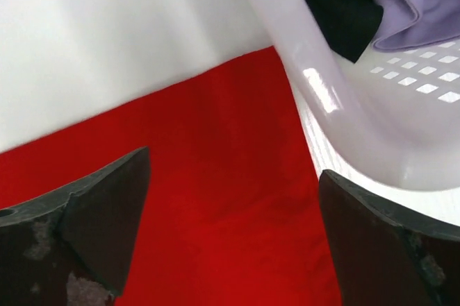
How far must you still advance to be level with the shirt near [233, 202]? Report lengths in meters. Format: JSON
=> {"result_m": 0.020}
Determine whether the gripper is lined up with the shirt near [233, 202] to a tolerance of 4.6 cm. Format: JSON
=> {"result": false}
